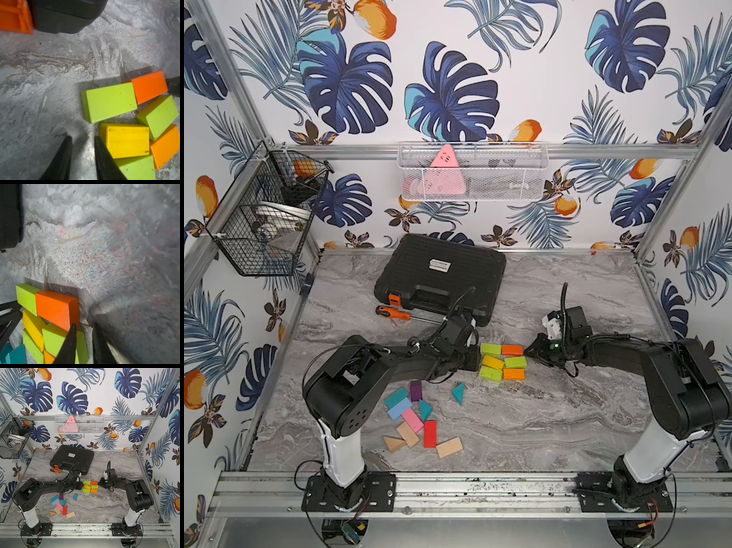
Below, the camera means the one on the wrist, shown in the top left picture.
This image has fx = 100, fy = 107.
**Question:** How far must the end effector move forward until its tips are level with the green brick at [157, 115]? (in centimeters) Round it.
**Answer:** 3

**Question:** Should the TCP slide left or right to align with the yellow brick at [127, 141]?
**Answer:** right

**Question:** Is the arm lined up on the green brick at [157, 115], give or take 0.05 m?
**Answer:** no

